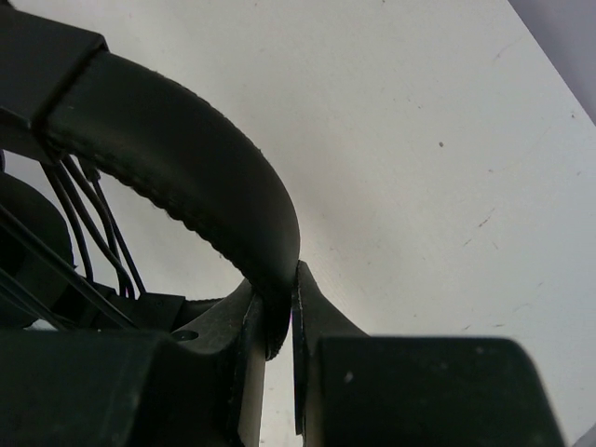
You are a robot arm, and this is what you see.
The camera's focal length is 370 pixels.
the spot at <164, 243> range from camera (centimeters) ... 40.1
the spot at <456, 117> compared to the spot at <83, 60>, nearer ... spot at <83, 60>
camera-nearest of the spot at <486, 352> and the spot at <260, 178> ... spot at <486, 352>
distance camera to the spot at <363, 112> (centimeters) ... 45.6
d(the spot at <164, 243>, the spot at <486, 352>) (centimeters) ... 40.3
lens-to-spot at <203, 270> distance (centimeters) ... 40.3
